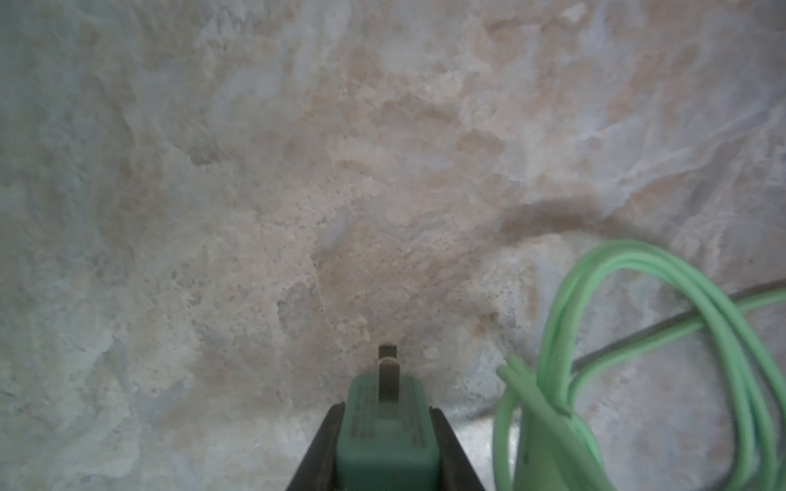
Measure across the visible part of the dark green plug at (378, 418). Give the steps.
True size: about 2.4 cm
Opposite edges: (343, 418), (430, 418)
Apparent size = 430 - 343 = 87 px
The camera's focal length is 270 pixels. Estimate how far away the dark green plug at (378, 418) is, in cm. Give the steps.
Depth = focal length * true size / apparent size = 270 * 2.4 / 87 = 7.4 cm
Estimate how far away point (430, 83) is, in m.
0.098
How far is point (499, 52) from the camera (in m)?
0.096
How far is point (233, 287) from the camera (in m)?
0.108
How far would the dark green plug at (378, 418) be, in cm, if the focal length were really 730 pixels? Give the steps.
Depth = focal length * true size / apparent size = 730 * 2.4 / 87 = 20.1 cm
